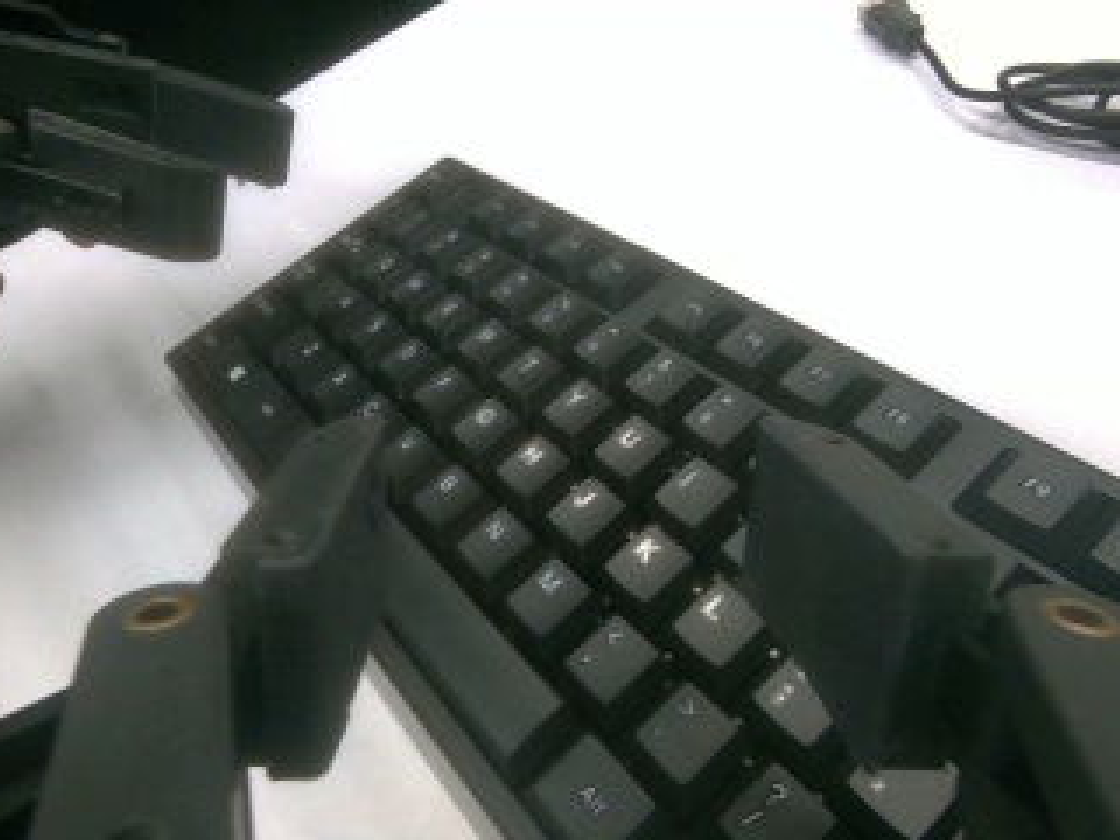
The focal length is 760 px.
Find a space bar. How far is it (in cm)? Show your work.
Position in the image: (498, 694)
Edge pixels: (435, 685), (500, 633)
Size in the image = √((500 − 435)² + (685 − 633)²) = 83 px
True size ≈ 1.7 cm
Depth = focal length × true size / size in the image = 760 × 1.7 / 83 = 15.6 cm
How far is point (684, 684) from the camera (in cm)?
13.9
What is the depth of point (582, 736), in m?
0.140
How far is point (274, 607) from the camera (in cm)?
6.8
